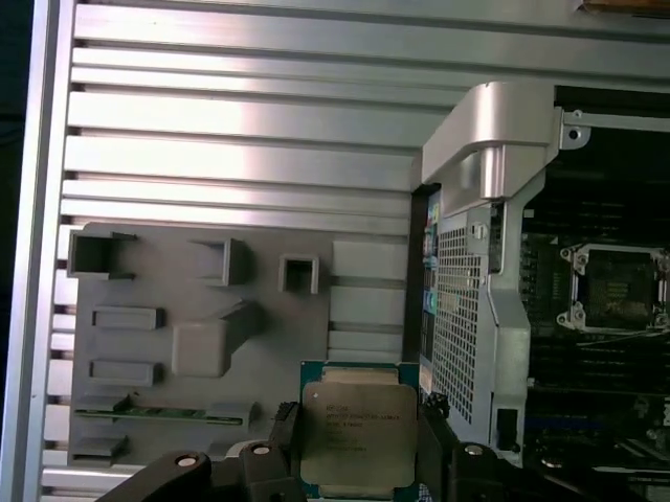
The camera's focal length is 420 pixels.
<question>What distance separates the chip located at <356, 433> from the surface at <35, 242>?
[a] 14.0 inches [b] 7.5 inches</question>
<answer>[a] 14.0 inches</answer>
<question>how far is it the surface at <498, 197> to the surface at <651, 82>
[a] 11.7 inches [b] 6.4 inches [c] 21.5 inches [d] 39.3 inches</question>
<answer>[a] 11.7 inches</answer>
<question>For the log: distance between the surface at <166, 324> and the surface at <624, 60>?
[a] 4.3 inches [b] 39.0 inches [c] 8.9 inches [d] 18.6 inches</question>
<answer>[d] 18.6 inches</answer>
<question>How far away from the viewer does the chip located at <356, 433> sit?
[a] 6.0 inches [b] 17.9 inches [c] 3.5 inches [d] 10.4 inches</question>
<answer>[a] 6.0 inches</answer>
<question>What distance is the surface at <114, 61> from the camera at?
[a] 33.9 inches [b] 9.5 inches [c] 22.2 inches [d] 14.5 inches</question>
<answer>[d] 14.5 inches</answer>
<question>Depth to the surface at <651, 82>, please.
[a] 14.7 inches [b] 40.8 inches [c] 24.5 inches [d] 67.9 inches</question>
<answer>[a] 14.7 inches</answer>
